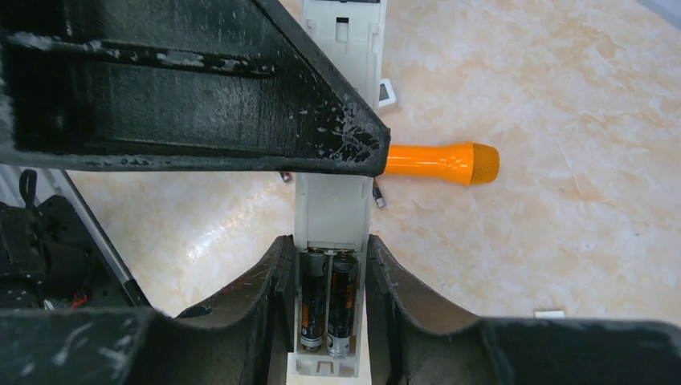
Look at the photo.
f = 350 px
is the camera less than 41 mm away from the spot at (128, 46)
Return JSON.
Answer:
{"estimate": false}
What's the depth to the spot at (109, 322), in millimeters? Return JSON.
Answer:
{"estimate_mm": 33}
Checking: how far is the spot at (571, 83) from my camera right now, in millimeters? Return JSON.
Answer:
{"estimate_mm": 423}
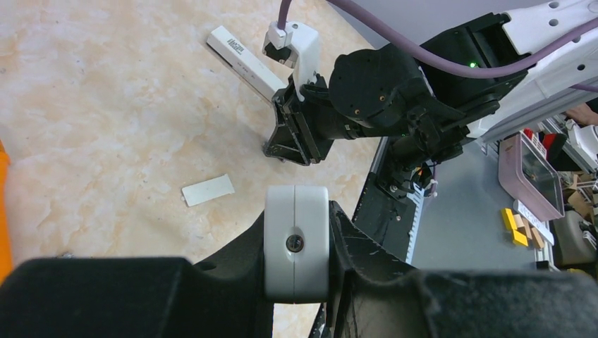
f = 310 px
is the camera less than 200 mm away from the spot at (163, 50)
Return JSON.
Answer:
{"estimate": false}
What's the depth to the spot at (359, 215), in millimeters? Return JSON.
Answer:
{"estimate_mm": 487}
Checking: how far is the spot at (161, 39) from my camera right now, in millimeters? Return JSON.
Answer:
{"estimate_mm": 419}
